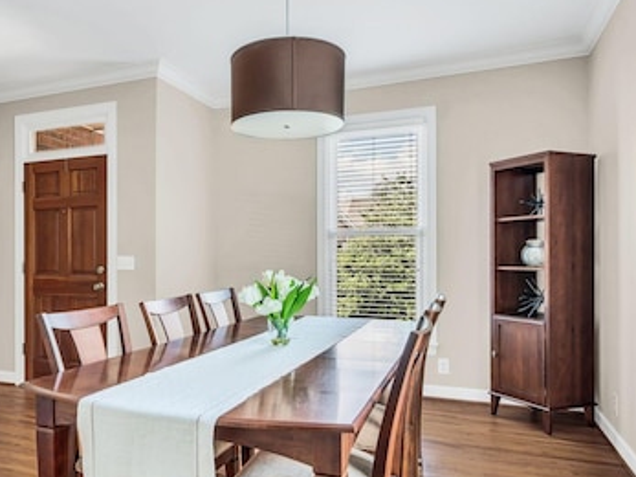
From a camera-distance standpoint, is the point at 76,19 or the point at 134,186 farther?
the point at 134,186

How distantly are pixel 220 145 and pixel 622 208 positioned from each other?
320 cm

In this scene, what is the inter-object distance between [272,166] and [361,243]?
1050 millimetres

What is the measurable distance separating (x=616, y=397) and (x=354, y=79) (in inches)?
114

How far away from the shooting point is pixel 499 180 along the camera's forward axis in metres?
4.28

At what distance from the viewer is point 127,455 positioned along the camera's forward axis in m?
1.51

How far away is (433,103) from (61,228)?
3215mm

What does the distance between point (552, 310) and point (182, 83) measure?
3.24 meters

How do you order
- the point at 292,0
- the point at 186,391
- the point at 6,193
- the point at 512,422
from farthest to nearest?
the point at 6,193, the point at 512,422, the point at 292,0, the point at 186,391

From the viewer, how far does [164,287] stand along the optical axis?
433cm

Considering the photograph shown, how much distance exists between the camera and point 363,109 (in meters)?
4.79

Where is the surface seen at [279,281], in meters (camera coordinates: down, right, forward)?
(0.19, -0.18, 2.50)

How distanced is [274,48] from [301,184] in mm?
2573

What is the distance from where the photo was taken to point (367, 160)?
4.83m

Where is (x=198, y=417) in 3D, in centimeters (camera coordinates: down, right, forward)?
(48, -32, 147)

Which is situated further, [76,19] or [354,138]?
[354,138]

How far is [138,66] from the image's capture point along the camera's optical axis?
14.0 ft

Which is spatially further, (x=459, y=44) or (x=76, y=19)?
(x=459, y=44)

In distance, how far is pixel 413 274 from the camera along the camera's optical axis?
184 inches

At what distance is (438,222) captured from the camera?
458 centimetres

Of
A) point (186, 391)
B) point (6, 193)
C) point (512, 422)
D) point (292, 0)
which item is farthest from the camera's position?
point (6, 193)

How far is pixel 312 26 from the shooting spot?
377 centimetres

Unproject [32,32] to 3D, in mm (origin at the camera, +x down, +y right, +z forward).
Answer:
(-1374, -1905, 3551)
